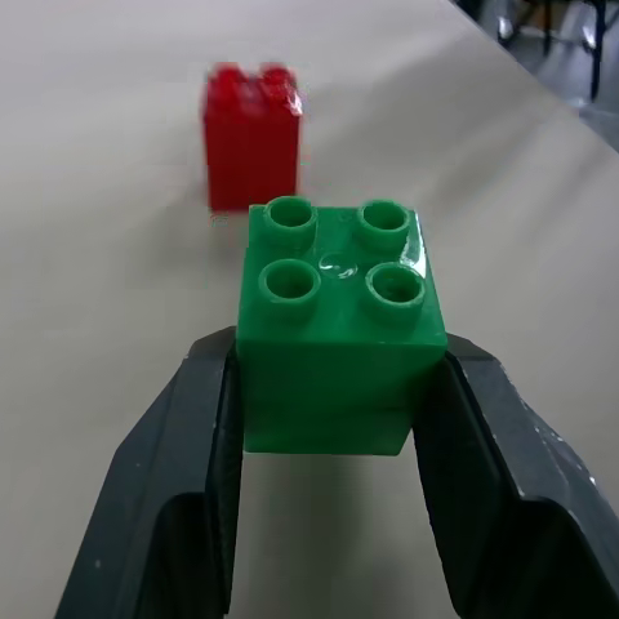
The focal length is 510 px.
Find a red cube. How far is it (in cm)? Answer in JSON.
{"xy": [252, 110], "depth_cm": 16.1}
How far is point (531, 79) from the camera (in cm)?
27.2
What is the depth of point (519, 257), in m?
0.16
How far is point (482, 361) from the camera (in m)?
0.08
